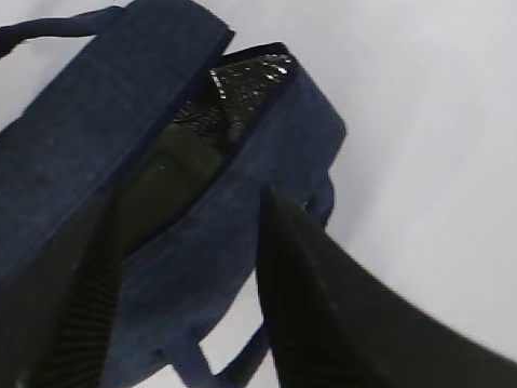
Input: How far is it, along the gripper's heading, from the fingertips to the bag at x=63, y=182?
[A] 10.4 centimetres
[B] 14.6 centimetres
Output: [A] 10.4 centimetres
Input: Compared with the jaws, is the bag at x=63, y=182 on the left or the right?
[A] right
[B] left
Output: [B] left
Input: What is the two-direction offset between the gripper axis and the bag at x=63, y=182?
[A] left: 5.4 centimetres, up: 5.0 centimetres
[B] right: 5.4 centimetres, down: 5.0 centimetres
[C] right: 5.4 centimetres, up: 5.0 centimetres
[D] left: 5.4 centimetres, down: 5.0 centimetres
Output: [D] left: 5.4 centimetres, down: 5.0 centimetres
